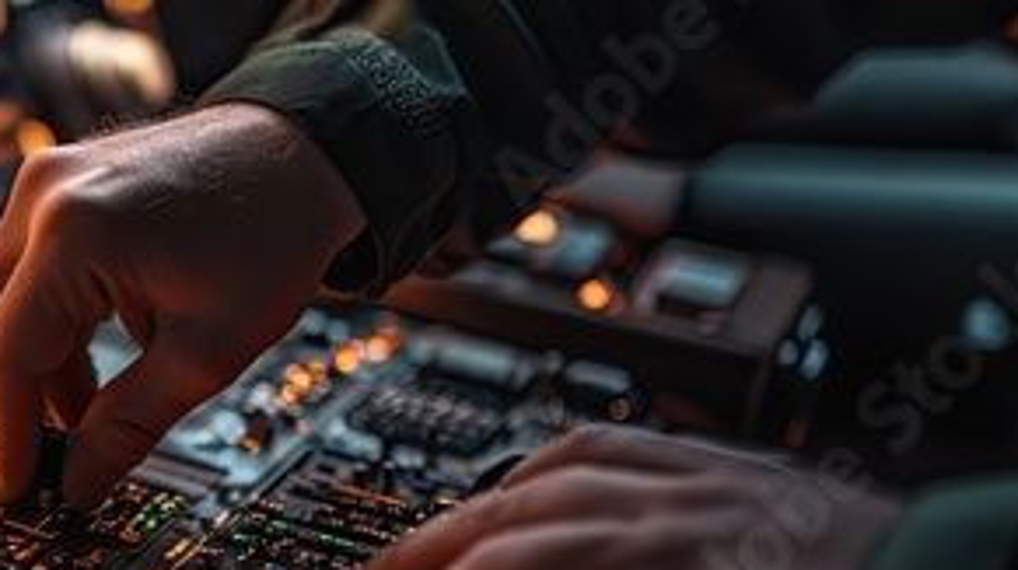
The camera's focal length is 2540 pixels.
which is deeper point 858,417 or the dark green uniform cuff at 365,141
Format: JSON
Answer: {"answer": "point 858,417"}
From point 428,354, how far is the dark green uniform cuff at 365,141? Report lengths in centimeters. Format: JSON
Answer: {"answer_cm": 14.2}
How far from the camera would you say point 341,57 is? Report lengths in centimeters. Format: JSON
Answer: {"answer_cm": 91.2}
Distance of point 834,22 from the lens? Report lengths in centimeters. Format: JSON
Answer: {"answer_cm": 103.9}
